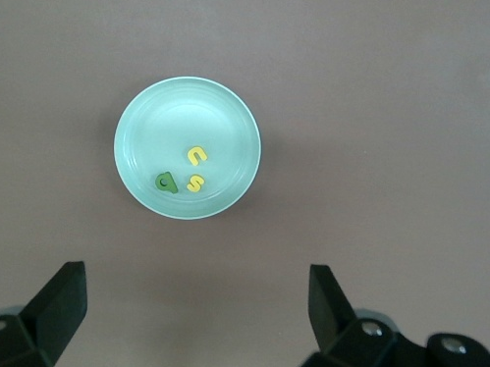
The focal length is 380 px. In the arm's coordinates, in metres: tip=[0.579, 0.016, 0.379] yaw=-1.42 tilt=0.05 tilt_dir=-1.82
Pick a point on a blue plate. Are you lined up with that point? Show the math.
Blue plate: pixel (188, 141)
Where the gripper would land: (203, 142)
Offset right in the image ≈ -0.022 m
Offset up in the image ≈ 0.001 m
Image right, in the arm's axes = (cos(yaw), sin(yaw)) = (cos(-1.42), sin(-1.42)) = (0.150, -0.989)
Image up, in the arm's axes = (-sin(yaw), cos(yaw)) = (0.989, 0.150)
Move = offset right * image right + offset up * image up = -0.022 * (0.150, -0.989) + 0.001 * (0.989, 0.150) = (-0.002, 0.022) m
New position = tip + move = (0.579, 0.016) + (-0.002, 0.022) = (0.577, 0.038) m
Distance to move = sqrt((-0.002)^2 + 0.022^2) = 0.022 m
Lined up (within 0.02 m)? 0.022 >= 0.02, so no
